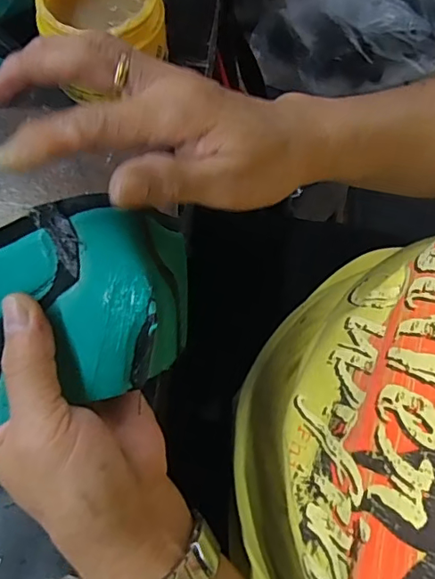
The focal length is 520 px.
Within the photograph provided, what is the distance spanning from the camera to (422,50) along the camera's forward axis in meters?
1.304

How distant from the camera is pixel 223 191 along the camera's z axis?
23.2 centimetres

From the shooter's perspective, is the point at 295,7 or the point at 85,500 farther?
the point at 295,7

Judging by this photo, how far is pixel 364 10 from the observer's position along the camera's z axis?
3.970 ft

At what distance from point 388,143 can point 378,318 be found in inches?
3.97

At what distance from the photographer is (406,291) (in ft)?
0.862

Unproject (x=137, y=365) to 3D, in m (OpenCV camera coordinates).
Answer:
(-0.036, 0.033, 0.238)

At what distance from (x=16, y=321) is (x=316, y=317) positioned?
0.238 meters

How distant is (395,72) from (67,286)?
135.2cm

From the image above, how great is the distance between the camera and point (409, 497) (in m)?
0.214

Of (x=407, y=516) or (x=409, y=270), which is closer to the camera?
(x=407, y=516)

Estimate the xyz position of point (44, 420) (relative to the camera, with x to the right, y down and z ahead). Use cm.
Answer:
(-6.8, 5.1, 21.4)

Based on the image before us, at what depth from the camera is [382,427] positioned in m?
0.242

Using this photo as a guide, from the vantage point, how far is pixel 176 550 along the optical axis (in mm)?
253

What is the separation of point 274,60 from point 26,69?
4.030 feet

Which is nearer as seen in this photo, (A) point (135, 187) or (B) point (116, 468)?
(A) point (135, 187)

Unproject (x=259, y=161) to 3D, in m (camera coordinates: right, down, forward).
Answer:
(0.020, -0.060, 0.233)

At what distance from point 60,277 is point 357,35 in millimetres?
1259

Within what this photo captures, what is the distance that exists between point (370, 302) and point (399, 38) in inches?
48.42

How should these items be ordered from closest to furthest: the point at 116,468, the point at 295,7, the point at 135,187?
the point at 135,187
the point at 116,468
the point at 295,7

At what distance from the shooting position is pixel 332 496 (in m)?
0.272

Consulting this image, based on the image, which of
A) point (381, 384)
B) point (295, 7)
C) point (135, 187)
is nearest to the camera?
point (135, 187)

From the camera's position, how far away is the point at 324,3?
121.9cm
